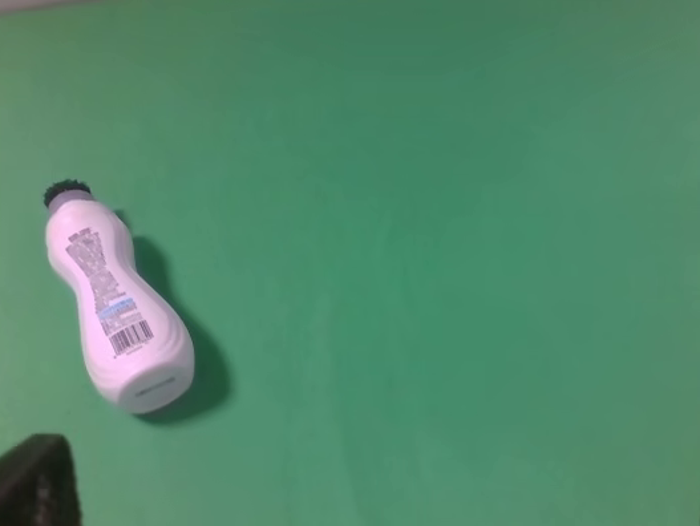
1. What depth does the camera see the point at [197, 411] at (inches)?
The camera is 15.7 inches from the point at [197, 411].
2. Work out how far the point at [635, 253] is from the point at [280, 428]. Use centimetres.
Best guess: 21.6 centimetres.
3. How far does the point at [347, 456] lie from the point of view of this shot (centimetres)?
Maybe 37.8 centimetres.
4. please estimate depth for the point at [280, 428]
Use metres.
Its depth is about 0.390 metres.
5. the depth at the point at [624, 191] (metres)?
The point at [624, 191] sits about 0.475 metres away.
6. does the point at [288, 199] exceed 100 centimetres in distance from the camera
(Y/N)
N
